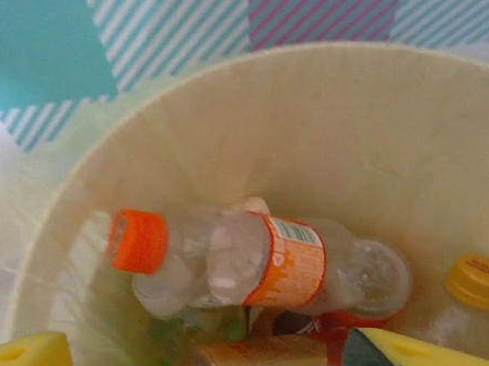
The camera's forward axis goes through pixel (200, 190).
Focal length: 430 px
[request] How many centimeters is the bottle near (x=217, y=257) from the camera along each axis? The axes are x right, y down, z forward; give signed x, y, z.
[reply] (0.9, 3.5, 22.7)
